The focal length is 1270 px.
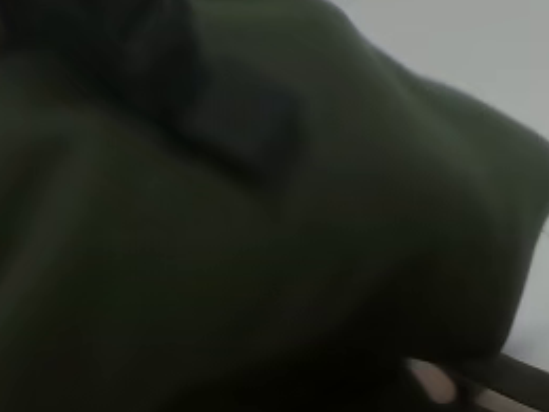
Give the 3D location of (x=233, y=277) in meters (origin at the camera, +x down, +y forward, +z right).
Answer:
(0.017, 0.303, -0.010)

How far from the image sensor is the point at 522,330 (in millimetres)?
458

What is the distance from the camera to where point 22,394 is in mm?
287

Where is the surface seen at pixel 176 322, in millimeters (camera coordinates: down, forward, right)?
(27, 298, -23)

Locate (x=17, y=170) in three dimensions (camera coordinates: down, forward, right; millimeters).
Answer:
(-8, 284, -56)

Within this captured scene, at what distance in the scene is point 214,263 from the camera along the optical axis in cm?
30.0

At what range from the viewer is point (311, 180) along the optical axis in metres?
0.310

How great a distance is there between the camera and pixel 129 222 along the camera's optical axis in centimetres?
28.9

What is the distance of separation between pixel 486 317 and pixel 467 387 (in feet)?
0.117

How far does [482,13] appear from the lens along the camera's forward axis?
0.849 m

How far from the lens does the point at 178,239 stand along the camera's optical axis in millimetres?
295

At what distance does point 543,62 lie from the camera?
743 mm

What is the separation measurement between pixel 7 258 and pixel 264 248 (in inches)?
2.37

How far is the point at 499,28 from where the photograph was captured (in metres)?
0.814
